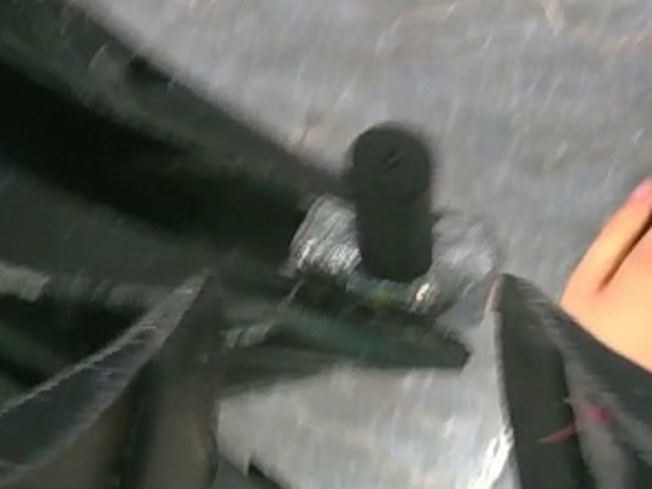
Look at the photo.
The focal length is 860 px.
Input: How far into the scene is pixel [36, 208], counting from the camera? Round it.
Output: About 16 centimeters.
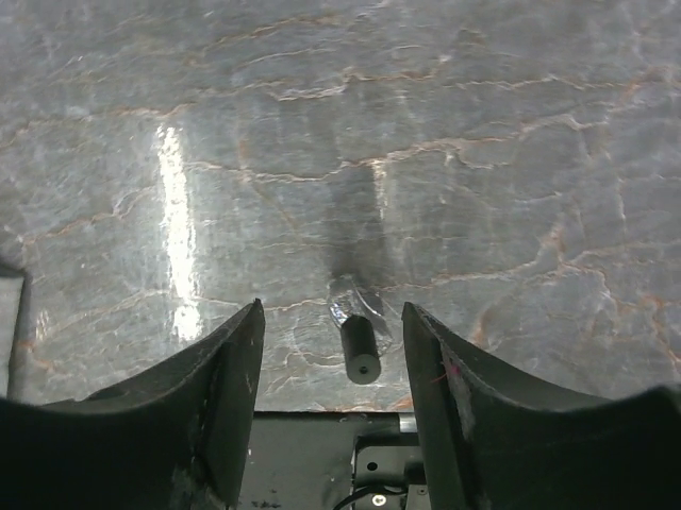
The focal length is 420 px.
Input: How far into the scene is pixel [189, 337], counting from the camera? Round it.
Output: About 23 centimeters.
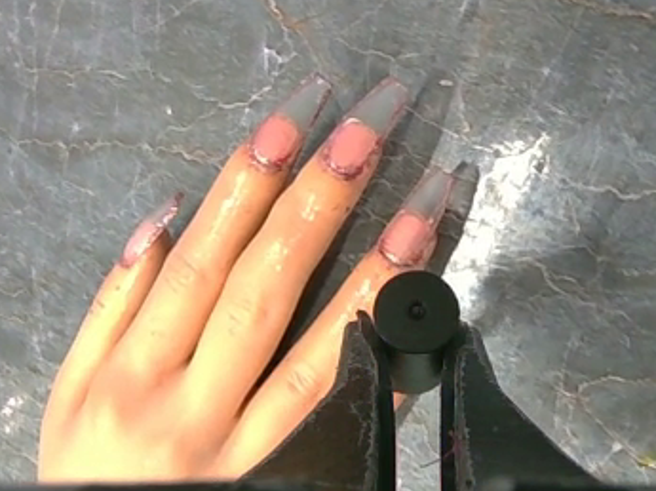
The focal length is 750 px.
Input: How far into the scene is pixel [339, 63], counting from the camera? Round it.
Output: About 18 centimeters.
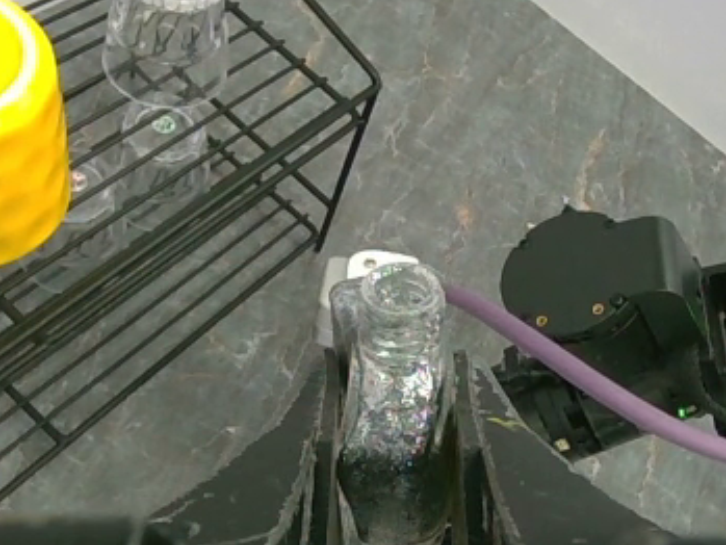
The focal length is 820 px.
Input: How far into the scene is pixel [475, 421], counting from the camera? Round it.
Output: About 11 centimeters.
